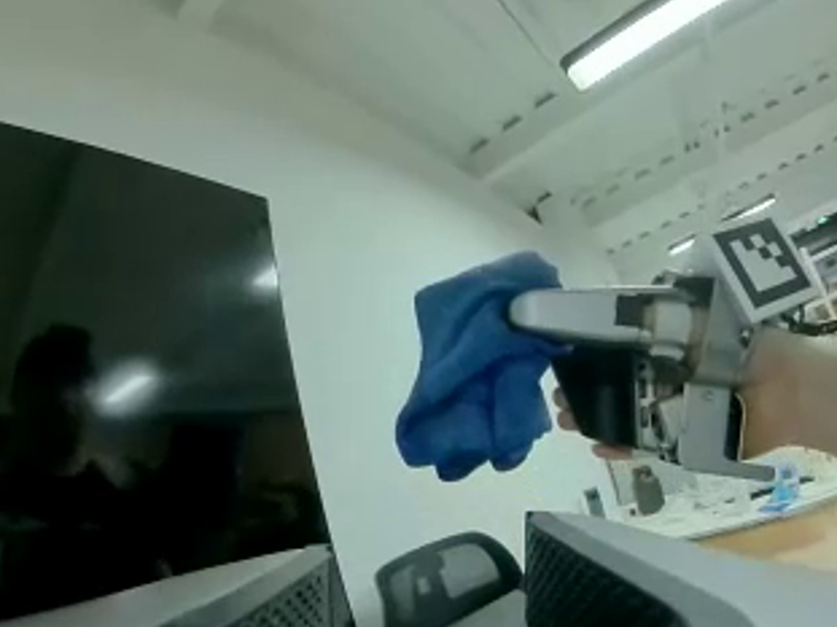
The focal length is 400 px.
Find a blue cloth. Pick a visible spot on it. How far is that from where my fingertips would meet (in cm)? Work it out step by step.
Where the fingertips would meet: at (453, 516), depth ≈ 11.0 cm
Blue cloth: at (477, 404), depth ≈ 23.6 cm
Forward = object depth - fingertip depth = 23.6 - 11.0 = 12.6 cm
Right of the fingertips ≈ 2.3 cm
Down from the fingertips ≈ -0.9 cm
Total distance = √(forward² + right² + down²) = √(12.6² + 2.3² + (-0.9)²) = 12.8 cm
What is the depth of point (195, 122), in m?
0.923
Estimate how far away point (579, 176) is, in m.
2.800
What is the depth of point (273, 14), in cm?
120.7
